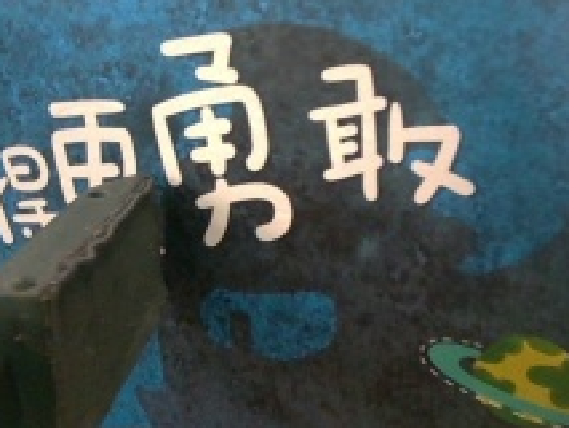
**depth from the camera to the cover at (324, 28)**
Approximately 99 millimeters

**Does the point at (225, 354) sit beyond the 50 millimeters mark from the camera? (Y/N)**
Y

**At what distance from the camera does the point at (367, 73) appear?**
Approximately 99 millimeters

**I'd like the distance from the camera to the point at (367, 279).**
Approximately 92 millimeters

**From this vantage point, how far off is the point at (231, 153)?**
Approximately 109 millimeters

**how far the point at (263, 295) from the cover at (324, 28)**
Approximately 52 millimeters

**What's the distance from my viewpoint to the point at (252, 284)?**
Approximately 116 millimeters

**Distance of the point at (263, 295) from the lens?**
Approximately 116 millimeters

